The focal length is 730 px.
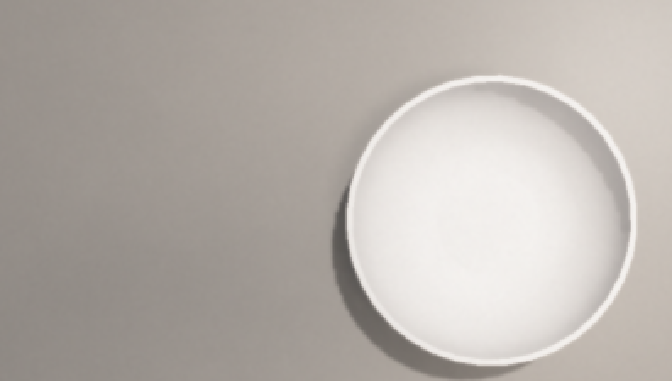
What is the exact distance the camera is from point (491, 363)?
0.37 meters

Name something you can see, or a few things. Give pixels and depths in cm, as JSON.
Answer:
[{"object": "bowl", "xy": [491, 220], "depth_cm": 42.4}]

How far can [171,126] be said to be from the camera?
18.40 inches

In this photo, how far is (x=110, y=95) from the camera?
47.5 centimetres

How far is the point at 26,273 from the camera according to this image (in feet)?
1.57

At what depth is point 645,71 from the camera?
417 millimetres
